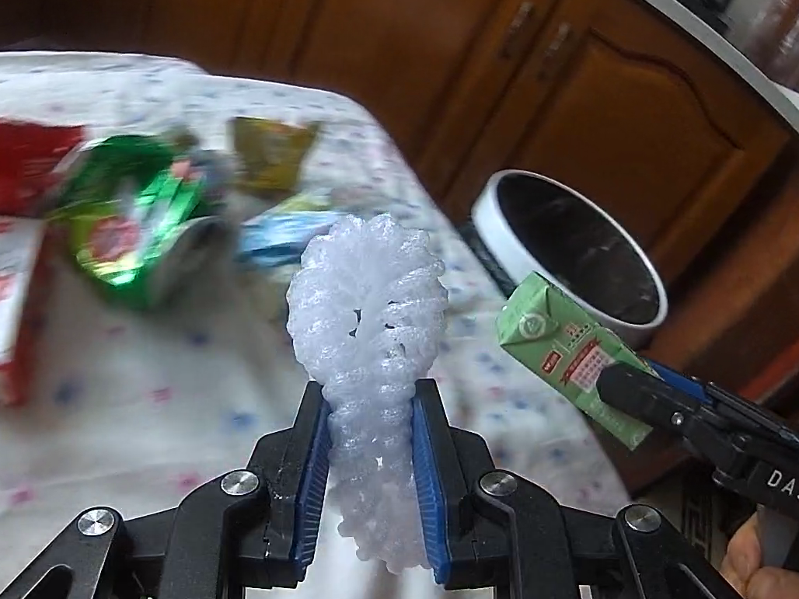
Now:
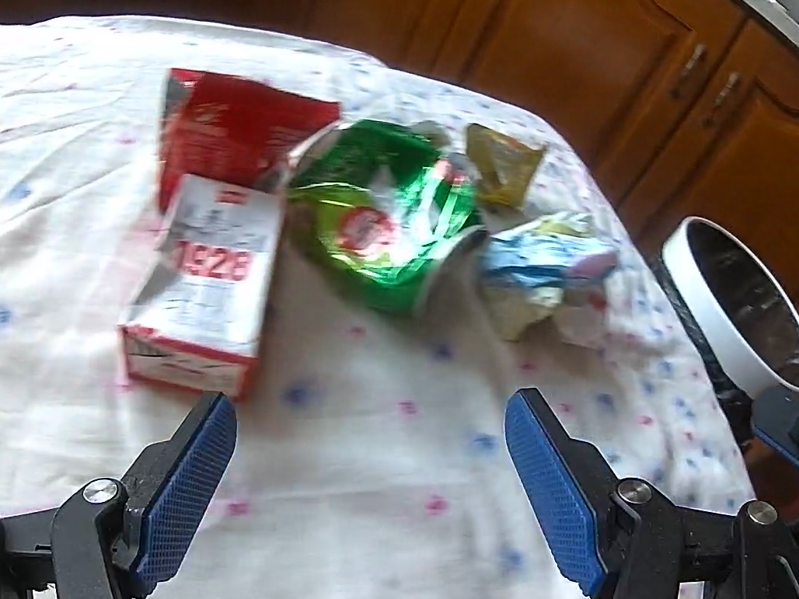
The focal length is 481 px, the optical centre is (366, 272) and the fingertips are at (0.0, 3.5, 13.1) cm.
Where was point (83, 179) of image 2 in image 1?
out of view
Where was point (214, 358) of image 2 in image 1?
out of view
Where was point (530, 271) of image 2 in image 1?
[271, 252]
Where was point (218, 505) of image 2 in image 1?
[6, 494]
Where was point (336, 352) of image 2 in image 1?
[97, 351]
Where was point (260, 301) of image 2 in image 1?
[16, 315]
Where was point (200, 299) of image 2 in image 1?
out of view
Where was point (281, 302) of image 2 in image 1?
[50, 313]
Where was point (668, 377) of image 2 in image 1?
[470, 334]
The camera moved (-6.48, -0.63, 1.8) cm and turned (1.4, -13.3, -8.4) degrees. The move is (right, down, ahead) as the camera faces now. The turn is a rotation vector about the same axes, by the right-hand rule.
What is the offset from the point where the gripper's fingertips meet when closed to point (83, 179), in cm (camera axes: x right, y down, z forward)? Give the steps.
Same point in image 1: out of view, so can't triangulate
Estimated depth ≈ 20.5 cm
Right of the camera ≈ -14.0 cm
Down from the camera ≈ -4.6 cm
Offset = (right, down, depth) − fingertips = (-14.0, -4.6, 20.5) − (0.0, 3.5, 13.1) = (-14.0, -8.1, 7.4) cm
If I closed now, would that point be between the fingertips? no
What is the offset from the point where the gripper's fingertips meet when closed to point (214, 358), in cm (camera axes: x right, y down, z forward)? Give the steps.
Same point in image 1: out of view, so can't triangulate
Estimated depth ≈ 14.3 cm
Right of the camera ≈ -4.8 cm
Down from the camera ≈ 2.7 cm
Offset = (right, down, depth) − fingertips = (-4.8, 2.7, 14.3) − (0.0, 3.5, 13.1) = (-4.8, -0.8, 1.2) cm
If I closed now, would that point be between the fingertips? maybe
